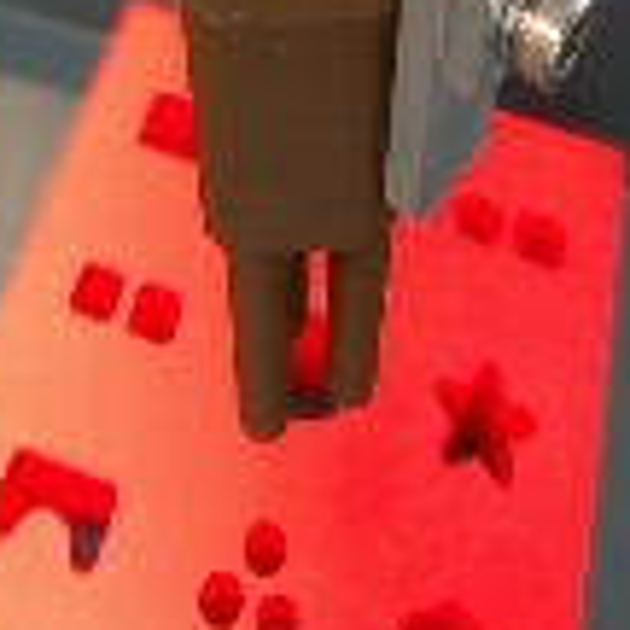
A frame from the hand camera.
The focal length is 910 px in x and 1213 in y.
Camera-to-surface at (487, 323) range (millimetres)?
About 359 millimetres from the camera.
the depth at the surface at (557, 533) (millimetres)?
Looks like 327 millimetres.
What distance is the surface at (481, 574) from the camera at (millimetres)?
It's 320 millimetres away.
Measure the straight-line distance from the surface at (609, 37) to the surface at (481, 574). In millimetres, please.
Straight line: 199 millimetres.
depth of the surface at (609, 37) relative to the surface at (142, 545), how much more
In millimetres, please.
By about 94 millimetres.
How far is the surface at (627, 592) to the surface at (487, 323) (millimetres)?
Close to 99 millimetres.
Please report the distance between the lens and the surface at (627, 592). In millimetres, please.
About 373 millimetres.
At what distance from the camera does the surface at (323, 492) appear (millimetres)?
It's about 329 millimetres away.
